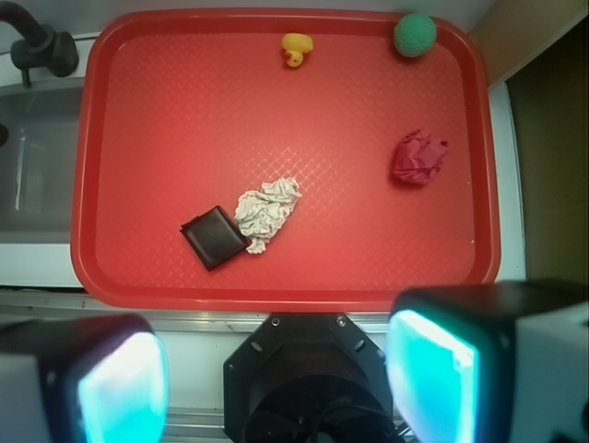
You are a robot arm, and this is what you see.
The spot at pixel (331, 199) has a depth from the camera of 0.29 meters.
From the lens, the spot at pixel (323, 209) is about 0.29 meters away.
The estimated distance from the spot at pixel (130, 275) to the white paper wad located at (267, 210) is 0.14 meters.
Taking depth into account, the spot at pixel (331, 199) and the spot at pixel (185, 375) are 0.22 meters apart.
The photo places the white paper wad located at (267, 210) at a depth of 0.27 meters.
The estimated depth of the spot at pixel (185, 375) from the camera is 0.28 meters.
